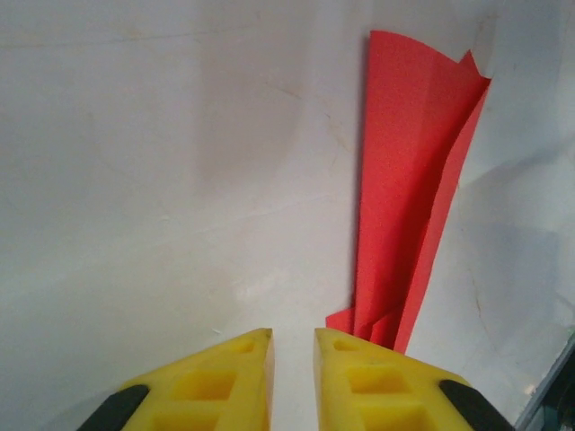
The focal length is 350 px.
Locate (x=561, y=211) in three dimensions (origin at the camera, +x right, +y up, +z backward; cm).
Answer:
(20.5, 0.3, -26.2)

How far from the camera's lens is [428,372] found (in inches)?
2.66

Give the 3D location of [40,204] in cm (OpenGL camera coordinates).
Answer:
(-5.2, 0.2, -7.3)

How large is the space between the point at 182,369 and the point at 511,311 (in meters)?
0.232

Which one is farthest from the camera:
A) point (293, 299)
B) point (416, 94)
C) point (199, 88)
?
point (416, 94)

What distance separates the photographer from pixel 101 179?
8.0cm

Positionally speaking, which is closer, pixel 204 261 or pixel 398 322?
pixel 204 261

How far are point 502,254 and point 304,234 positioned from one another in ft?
0.510

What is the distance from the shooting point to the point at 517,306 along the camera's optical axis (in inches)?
9.15

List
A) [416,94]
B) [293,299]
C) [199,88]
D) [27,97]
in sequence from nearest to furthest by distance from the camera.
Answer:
1. [27,97]
2. [199,88]
3. [293,299]
4. [416,94]

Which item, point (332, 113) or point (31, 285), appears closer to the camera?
point (31, 285)

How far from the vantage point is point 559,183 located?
0.254m

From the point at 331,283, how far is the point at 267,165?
50 mm

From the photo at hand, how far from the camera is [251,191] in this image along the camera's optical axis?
10.3 cm

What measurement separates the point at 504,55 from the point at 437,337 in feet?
0.494

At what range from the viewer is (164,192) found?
88 millimetres

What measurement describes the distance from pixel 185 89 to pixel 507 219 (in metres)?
0.199

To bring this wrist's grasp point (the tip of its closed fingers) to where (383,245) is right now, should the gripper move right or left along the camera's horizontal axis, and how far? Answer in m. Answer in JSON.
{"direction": "right", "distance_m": 0.036}

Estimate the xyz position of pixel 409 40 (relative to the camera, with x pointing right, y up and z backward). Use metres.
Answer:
(0.046, 0.067, -0.134)

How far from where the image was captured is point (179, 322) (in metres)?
0.095

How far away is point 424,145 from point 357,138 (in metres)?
0.039

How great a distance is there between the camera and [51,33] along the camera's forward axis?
71 mm

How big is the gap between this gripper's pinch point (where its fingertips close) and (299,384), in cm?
3.9

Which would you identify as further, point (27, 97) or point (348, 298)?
point (348, 298)

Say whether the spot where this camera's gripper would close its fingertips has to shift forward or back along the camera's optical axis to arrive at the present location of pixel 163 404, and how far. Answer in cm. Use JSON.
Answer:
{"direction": "back", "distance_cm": 3.5}

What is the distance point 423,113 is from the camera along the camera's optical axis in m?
0.145

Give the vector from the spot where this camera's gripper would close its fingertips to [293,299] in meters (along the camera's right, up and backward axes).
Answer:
(0.000, 0.007, -0.024)
